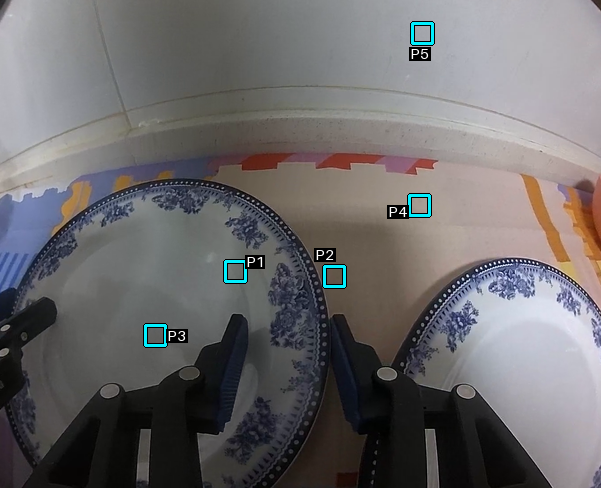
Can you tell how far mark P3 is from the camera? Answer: about 118 millimeters
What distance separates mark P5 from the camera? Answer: about 136 millimeters
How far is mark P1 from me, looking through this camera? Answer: about 138 millimeters
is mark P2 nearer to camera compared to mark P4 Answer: yes
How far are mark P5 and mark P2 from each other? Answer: about 180 millimeters
